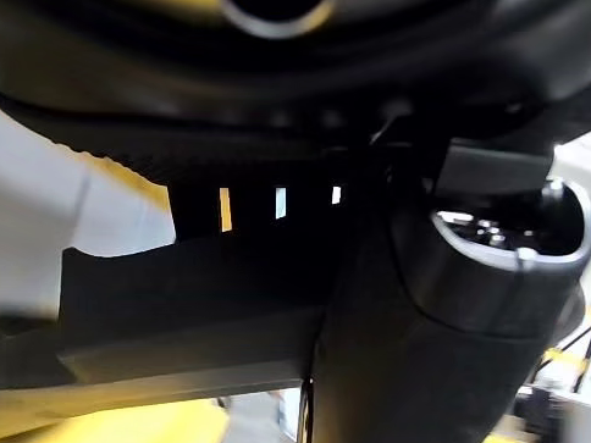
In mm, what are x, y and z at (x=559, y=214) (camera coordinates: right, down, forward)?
(43, -1, 61)

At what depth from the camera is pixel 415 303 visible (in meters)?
0.06

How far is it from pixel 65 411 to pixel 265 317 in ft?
0.26

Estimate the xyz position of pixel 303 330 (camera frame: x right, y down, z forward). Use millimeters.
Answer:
(2, 27, 89)

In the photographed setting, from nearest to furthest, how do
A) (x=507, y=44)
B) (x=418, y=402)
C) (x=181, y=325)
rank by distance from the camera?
(x=507, y=44), (x=418, y=402), (x=181, y=325)

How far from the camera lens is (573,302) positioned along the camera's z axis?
86 millimetres

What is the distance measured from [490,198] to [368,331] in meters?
0.03

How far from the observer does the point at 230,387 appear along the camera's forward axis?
0.10 metres

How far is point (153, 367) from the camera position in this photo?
9.7cm

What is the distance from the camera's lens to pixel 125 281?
0.322 feet

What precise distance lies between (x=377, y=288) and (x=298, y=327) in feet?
0.10

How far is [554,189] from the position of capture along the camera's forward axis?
0.06 meters

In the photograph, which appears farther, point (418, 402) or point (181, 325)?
point (181, 325)

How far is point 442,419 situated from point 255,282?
0.05 meters

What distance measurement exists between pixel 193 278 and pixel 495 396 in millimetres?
72

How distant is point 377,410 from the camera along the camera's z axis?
71 millimetres

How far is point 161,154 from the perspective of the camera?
0.06 metres

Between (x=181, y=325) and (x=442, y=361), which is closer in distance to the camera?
(x=442, y=361)

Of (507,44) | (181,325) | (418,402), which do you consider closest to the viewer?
(507,44)

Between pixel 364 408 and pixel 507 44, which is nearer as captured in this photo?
pixel 507 44

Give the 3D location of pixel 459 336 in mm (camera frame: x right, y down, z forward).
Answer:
(27, 19, 60)

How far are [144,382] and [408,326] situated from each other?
7.7cm

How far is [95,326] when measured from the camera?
96 millimetres
